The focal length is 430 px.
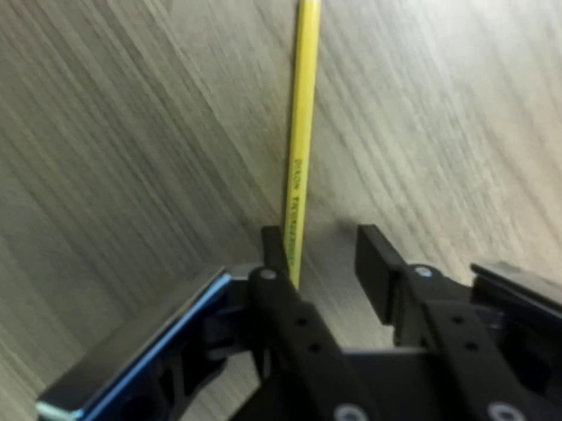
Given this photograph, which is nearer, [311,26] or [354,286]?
[311,26]

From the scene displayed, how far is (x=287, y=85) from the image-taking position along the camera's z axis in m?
0.17

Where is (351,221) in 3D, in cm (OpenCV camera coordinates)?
(3.0, 0.5, 18.8)

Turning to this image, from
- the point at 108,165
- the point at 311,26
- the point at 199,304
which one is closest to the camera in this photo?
the point at 199,304

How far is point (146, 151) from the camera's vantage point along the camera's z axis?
0.18m

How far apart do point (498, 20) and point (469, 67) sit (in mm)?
18

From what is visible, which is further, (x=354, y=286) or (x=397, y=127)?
(x=354, y=286)

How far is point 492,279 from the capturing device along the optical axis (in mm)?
127

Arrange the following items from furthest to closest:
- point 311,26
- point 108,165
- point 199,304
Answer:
point 108,165 → point 311,26 → point 199,304

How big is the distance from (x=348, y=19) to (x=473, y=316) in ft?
0.37

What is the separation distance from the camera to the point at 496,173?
0.18 meters

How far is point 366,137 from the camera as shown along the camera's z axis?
0.17 meters

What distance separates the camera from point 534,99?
0.17 m

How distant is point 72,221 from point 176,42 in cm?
9.2

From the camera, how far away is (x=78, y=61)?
16.5cm

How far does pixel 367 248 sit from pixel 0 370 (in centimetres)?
19.9

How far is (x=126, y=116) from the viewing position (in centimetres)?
17.3

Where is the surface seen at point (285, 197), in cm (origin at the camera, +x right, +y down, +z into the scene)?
(0.2, -0.6, 18.4)

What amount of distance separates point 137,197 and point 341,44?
0.10 m

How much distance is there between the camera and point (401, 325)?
127mm

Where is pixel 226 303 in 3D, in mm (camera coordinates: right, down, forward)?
(-16, 27, 123)

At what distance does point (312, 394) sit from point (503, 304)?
0.07m

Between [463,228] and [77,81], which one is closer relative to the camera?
[77,81]
